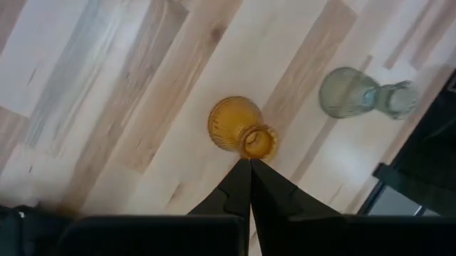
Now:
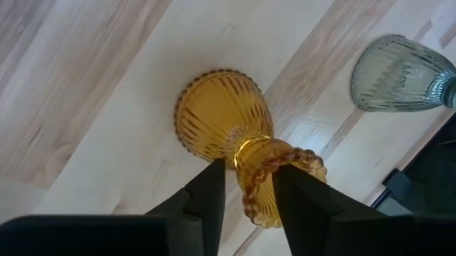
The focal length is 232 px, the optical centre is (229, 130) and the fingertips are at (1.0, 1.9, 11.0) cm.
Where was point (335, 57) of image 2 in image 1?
[303, 86]
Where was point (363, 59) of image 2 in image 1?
[325, 85]
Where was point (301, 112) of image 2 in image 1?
[287, 122]
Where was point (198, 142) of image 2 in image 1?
[221, 137]
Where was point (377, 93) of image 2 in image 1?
[343, 105]
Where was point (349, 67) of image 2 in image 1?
[316, 90]
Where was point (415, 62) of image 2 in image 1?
[357, 83]
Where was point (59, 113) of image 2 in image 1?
[150, 130]
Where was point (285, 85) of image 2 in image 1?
[273, 106]
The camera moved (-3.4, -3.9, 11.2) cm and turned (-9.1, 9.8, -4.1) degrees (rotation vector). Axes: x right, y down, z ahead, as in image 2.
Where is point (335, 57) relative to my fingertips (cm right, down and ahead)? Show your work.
In image 1: (303, 86)
Lens distortion: small
Without the rotation = (303, 86) rotated by (9.1, -9.8, 4.1) degrees = (267, 53)
Parallax in x = 267 - 335 = -68 px
Pixels from centre = 267 - 229 = 38 px
Depth = (focal length * move right - pixels from centre * move ahead) / parallax = (232 * (-3.4) - 38 * 11.2) / (-68) = (-788.8 - 425.6) / (-68) = -1214.4 / (-68) = 17.9 cm
Right of the camera = (x - centre x) * depth / focal length = (335 - 229) * 17.9 / 232 = 8.2 cm
Down from the camera = (y - centre y) * depth / focal length = (57 - 130) * 17.9 / 232 = -5.6 cm
From the fingertips = (right, down, depth) - fingertips = (8.2, -5.6, 17.9) - (1.0, 1.9, 11.0) = (7.2, -7.5, 6.9) cm
Would closing now pinch that exact spot? no
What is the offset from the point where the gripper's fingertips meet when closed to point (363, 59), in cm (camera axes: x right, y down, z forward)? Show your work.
In image 1: (325, 85)
Lens distortion: small
Without the rotation = (325, 85) rotated by (9.1, -9.8, 4.1) degrees = (288, 54)
Parallax in x = 288 - 363 = -75 px
Pixels from centre = 288 - 229 = 59 px
Depth = (focal length * move right - pixels from centre * move ahead) / parallax = (232 * (-3.4) - 59 * 11.2) / (-75) = (-788.8 - 660.8) / (-75) = -1449.6 / (-75) = 19.3 cm
Right of the camera ≈ 11.3 cm
Down from the camera ≈ -6.0 cm
From the fingertips = (right, down, depth) - fingertips = (11.3, -6.0, 19.3) - (1.0, 1.9, 11.0) = (10.3, -7.9, 8.3) cm
Would closing now pinch that exact spot? no
